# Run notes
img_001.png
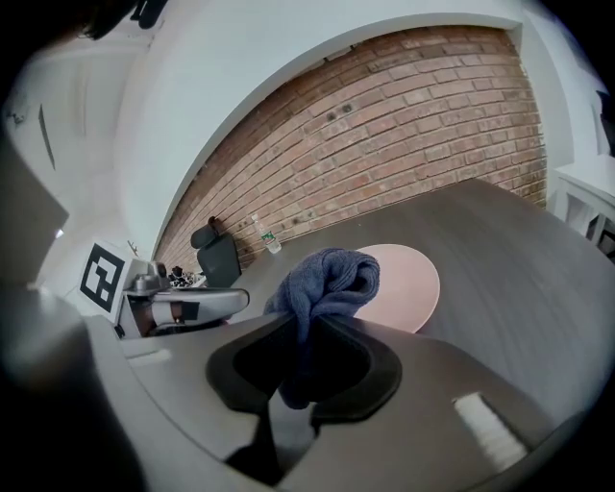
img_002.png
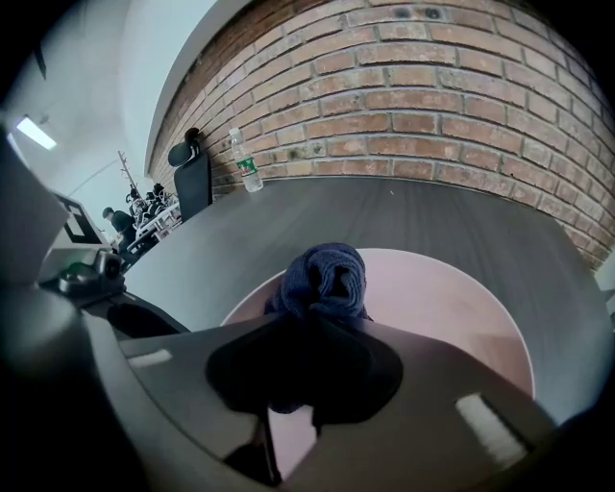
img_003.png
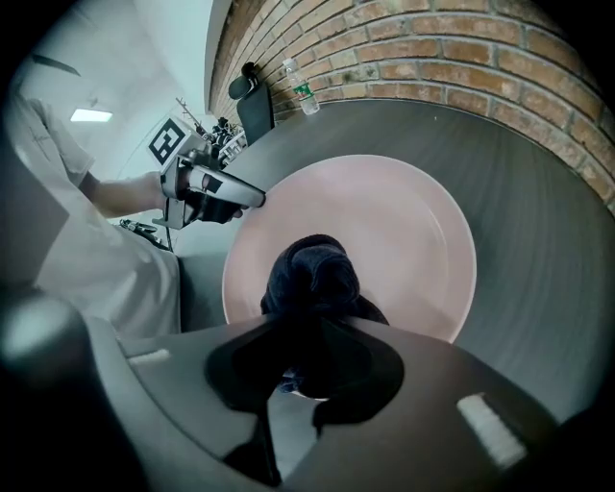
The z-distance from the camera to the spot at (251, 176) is 37.0 cm.
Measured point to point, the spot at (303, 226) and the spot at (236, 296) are 11.8 cm apart.
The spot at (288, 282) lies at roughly 10.2 cm from the camera.
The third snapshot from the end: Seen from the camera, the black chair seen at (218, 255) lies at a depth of 93.0 cm.
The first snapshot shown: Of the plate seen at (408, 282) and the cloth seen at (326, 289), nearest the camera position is the cloth.
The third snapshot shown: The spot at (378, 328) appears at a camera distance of 6.8 cm.
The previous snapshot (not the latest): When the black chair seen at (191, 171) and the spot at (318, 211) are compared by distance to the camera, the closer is the spot at (318, 211).
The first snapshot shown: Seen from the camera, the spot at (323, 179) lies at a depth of 62.8 cm.
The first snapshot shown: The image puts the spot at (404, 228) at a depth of 40.4 cm.
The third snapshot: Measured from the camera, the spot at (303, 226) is 19.0 cm away.
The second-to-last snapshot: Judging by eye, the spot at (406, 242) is 17.9 cm from the camera.
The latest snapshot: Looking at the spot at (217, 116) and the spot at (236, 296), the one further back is the spot at (217, 116).
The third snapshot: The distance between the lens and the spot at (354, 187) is 17.4 cm.
